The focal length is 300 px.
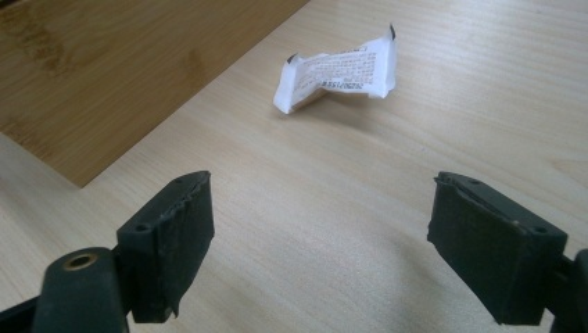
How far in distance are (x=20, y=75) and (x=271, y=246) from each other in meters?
0.112

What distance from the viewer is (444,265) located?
116mm

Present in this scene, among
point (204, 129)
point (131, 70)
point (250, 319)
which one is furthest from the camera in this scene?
point (204, 129)

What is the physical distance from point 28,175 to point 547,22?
314 mm

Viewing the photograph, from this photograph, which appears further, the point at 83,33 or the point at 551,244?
the point at 83,33

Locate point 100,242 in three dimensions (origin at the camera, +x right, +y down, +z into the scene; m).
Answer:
(-0.086, 0.034, 0.133)

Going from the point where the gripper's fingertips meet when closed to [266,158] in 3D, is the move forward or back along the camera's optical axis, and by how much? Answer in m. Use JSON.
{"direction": "forward", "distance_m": 0.038}

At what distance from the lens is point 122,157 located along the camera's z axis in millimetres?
157

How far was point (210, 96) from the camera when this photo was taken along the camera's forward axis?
177 millimetres

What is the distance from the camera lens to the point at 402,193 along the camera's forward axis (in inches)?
5.27

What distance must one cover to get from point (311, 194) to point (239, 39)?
4.33 inches

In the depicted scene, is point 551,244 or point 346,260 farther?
point 346,260

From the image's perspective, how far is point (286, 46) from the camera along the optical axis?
0.197 m

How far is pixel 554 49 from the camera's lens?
175 mm

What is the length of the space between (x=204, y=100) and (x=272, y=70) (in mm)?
45

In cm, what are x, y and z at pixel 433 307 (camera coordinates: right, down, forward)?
(5.1, 5.1, 10.9)

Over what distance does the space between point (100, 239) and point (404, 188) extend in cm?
13.8

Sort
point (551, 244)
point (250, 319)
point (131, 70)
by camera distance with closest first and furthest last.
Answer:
1. point (551, 244)
2. point (250, 319)
3. point (131, 70)

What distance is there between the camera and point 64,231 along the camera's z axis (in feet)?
0.451

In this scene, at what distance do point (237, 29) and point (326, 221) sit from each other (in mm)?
126

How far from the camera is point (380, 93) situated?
0.448ft

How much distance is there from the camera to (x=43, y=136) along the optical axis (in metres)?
0.123

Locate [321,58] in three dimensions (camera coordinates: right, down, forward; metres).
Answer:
(0.015, -0.059, 0.165)

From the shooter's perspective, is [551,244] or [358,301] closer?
[551,244]

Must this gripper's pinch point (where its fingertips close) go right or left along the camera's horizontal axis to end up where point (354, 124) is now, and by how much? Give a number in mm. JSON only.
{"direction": "right", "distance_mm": 23}

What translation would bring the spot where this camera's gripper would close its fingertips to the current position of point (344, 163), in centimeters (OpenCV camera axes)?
(1.6, -0.8, 3.3)

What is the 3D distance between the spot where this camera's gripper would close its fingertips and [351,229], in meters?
0.029
